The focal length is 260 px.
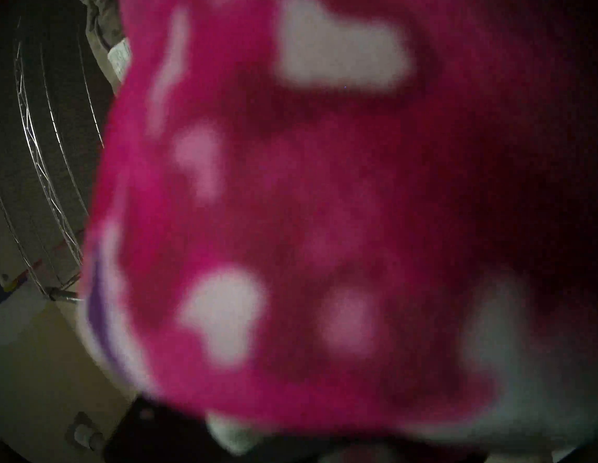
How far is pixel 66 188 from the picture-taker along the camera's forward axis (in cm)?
37.9

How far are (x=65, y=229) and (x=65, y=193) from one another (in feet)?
0.21

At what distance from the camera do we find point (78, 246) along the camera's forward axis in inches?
15.21

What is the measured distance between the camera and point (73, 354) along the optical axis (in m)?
1.56

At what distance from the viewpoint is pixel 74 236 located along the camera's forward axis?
37.8 cm

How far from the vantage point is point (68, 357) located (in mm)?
1506

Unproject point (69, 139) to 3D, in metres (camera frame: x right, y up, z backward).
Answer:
(-0.411, 0.166, -0.378)

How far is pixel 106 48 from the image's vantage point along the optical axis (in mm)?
242

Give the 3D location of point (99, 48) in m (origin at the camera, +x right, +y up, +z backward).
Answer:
(-0.242, 0.224, -0.244)

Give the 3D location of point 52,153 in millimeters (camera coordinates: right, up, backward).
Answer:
(-413, 133, -346)

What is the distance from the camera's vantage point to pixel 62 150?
36.0 cm

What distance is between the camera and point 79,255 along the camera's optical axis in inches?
15.57

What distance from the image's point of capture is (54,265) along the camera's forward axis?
0.52m
